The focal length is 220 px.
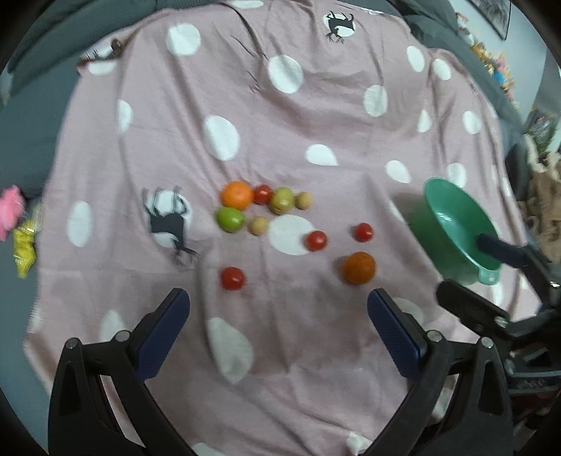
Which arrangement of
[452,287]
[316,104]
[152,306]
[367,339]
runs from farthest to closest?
[316,104] → [152,306] → [367,339] → [452,287]

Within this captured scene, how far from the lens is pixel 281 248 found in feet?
0.93

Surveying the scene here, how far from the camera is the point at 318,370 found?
0.16m

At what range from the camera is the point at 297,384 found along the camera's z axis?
0.503 feet

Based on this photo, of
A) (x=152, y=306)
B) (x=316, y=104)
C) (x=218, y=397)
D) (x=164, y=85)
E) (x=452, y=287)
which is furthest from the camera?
(x=316, y=104)

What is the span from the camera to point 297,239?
29.6cm

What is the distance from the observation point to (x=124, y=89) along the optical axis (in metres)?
0.22

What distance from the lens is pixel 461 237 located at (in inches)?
12.82

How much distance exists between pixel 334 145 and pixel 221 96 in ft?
0.78

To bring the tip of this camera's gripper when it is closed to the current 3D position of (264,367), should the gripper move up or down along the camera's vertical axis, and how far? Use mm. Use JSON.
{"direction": "down", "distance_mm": 89}

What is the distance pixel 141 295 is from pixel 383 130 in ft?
1.76

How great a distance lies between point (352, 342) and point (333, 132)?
1.198ft

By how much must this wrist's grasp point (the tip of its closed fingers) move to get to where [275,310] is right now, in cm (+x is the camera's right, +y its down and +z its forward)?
(-0.5, 5.3, 9.4)

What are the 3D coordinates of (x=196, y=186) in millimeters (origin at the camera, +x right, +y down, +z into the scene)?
(-116, -60, 275)

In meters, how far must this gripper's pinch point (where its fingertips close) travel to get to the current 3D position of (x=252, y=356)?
0.10

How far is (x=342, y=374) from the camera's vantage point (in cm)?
15.7

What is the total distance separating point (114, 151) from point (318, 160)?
1.173 feet

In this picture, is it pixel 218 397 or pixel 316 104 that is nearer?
pixel 218 397

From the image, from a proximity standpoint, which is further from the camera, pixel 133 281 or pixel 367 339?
pixel 133 281

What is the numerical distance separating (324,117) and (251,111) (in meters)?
0.13

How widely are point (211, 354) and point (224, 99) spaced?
35.0cm

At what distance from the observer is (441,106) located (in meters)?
0.39

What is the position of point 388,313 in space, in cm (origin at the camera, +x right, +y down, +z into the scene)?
(4.9, 3.8, 8.4)

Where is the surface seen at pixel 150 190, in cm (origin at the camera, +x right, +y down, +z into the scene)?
(-16.5, -5.0, 23.4)

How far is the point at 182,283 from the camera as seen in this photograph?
0.758ft

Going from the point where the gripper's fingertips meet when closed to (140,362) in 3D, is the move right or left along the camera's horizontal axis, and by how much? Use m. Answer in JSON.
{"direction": "left", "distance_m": 0.050}

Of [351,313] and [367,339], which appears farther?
[351,313]
